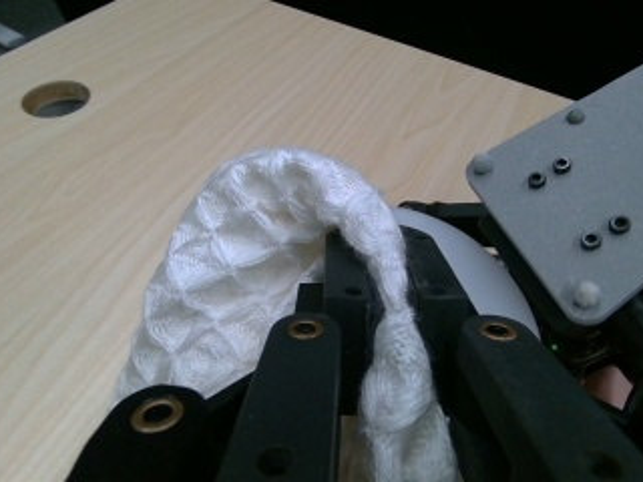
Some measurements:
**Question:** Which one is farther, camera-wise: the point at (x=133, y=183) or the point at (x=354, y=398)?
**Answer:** The point at (x=133, y=183).

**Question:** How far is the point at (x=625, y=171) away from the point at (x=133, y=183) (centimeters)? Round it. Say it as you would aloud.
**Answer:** Twenty-nine centimetres.

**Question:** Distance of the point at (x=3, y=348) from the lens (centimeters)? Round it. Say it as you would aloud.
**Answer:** Twenty-two centimetres.

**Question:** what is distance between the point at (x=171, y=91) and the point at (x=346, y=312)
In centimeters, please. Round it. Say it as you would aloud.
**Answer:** Thirty-four centimetres.

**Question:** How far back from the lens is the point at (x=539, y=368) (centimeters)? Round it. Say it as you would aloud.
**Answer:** Six centimetres.

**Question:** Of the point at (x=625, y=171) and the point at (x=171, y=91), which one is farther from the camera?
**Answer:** The point at (x=171, y=91).

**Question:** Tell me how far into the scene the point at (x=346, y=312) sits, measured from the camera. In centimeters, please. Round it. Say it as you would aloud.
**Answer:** Eight centimetres.

